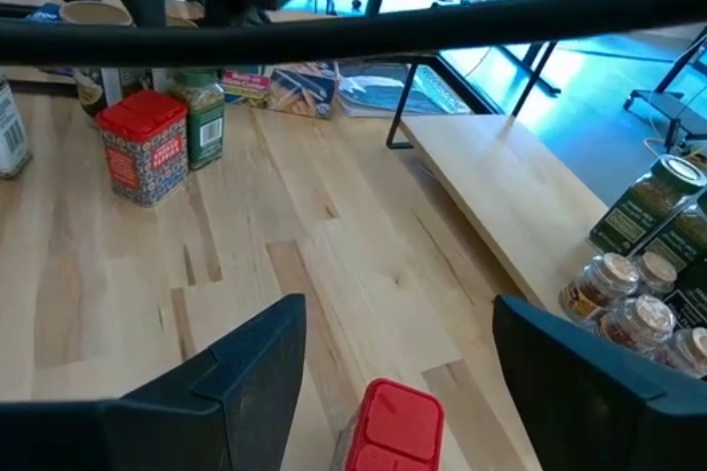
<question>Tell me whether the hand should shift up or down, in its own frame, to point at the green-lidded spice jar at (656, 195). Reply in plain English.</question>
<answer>In the gripper's own frame, the vertical direction toward the green-lidded spice jar at (656, 195) is down.</answer>
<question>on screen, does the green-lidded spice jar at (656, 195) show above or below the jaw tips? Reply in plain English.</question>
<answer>In the shot, the green-lidded spice jar at (656, 195) is above the jaw tips.</answer>
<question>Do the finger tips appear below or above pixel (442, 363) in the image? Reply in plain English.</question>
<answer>In the image, the finger tips are above pixel (442, 363).</answer>
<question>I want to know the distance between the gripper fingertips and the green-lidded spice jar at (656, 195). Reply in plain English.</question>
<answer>The green-lidded spice jar at (656, 195) is located 39.2 centimetres from the end effector's fingertips.</answer>
